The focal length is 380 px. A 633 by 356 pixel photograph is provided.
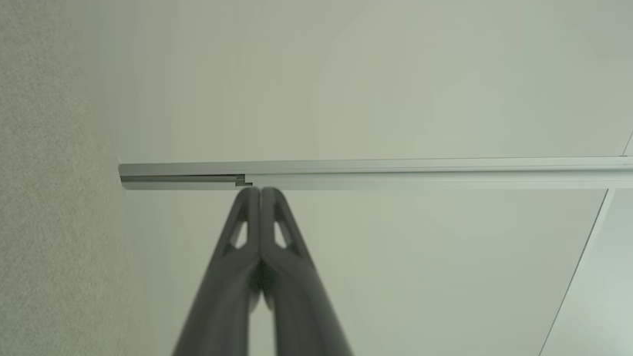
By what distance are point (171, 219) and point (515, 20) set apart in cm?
75.0

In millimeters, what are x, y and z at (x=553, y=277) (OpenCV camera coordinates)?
(559, 236, 964)

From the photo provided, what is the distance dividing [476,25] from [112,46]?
0.63 meters

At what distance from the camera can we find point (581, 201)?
34.64 inches

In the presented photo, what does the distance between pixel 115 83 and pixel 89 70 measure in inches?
13.67

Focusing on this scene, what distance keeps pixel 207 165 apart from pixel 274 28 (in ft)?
0.95

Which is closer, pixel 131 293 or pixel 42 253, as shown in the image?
pixel 42 253

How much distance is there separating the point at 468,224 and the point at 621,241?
0.37 meters

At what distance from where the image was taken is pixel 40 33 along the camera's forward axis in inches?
9.92

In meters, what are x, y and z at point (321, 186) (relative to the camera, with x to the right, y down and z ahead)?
(0.008, 0.018, 0.787)

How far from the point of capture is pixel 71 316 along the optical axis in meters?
0.28

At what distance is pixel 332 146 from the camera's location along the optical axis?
2.456ft

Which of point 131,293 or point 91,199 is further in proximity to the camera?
point 131,293

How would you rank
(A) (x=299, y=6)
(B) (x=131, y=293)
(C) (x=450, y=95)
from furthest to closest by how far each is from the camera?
1. (C) (x=450, y=95)
2. (A) (x=299, y=6)
3. (B) (x=131, y=293)

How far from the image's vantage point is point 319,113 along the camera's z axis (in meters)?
0.71

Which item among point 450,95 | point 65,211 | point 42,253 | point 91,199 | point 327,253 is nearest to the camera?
point 42,253

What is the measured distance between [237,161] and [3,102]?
533 mm

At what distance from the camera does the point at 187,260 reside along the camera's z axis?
83.2 cm

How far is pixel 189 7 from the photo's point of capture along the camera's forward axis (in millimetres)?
603

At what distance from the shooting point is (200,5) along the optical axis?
60.5cm

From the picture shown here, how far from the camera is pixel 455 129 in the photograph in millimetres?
765

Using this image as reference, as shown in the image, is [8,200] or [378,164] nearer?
[8,200]

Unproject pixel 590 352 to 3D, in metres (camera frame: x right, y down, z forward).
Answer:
(0.728, 0.467, 1.081)
